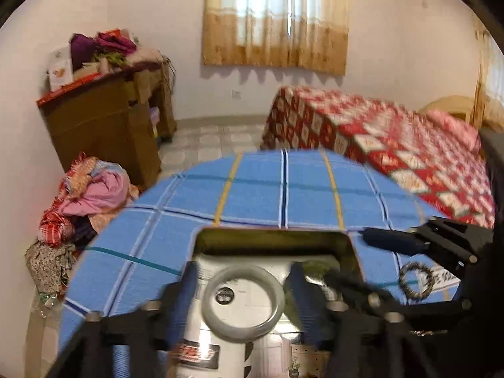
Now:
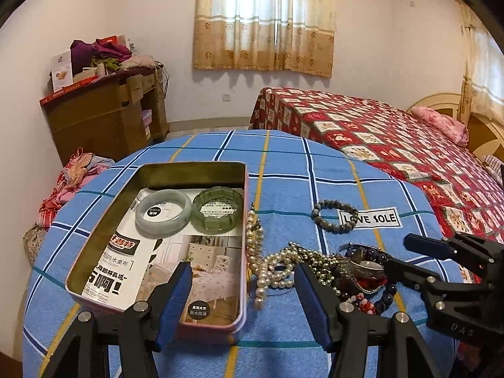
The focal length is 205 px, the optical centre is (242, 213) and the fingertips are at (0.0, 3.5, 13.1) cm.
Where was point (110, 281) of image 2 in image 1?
out of view
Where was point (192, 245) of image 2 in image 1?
[295, 347]
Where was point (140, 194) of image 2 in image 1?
[196, 265]
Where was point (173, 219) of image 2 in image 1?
[268, 319]
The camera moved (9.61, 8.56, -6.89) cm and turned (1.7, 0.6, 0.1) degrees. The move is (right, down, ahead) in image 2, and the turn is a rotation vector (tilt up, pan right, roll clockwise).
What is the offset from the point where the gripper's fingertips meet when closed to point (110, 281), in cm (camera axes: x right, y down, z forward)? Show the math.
Same point in image 1: out of view, so can't triangulate
Estimated depth ≈ 16.4 cm
Right of the camera ≈ -13.1 cm
Down from the camera ≈ 6.8 cm
Offset = (right, down, depth) - fingertips = (-13.1, 6.8, 16.4) - (0.0, 3.5, 13.1) = (-13.1, 3.3, 3.3) cm
Between the fingers? no
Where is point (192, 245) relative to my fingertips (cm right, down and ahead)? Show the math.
Same point in image 1: (295, 347)
Lens distortion: too large to triangulate
Estimated depth ≈ 21.0 cm
Right of the camera ≈ -5.3 cm
Down from the camera ≈ 3.4 cm
Offset = (right, down, depth) - fingertips = (-5.3, 3.4, 21.0) - (0.0, 3.5, 13.1) = (-5.3, -0.1, 7.9) cm
Between the fingers? no
